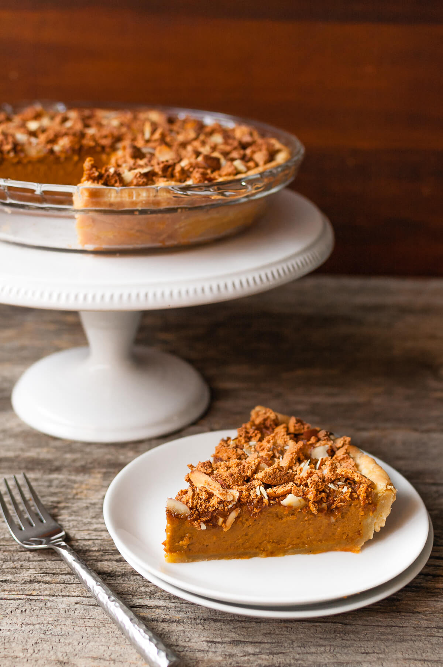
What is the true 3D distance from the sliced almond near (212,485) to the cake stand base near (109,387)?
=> 17.4 centimetres
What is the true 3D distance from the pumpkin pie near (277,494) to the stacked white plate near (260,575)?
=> 3.8 centimetres
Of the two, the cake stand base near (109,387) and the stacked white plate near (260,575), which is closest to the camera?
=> the stacked white plate
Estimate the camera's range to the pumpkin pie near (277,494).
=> 48.1 centimetres
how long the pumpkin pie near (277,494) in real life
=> 10.7 centimetres
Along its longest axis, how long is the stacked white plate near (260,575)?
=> 14.6 centimetres
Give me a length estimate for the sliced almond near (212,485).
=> 2.6 centimetres
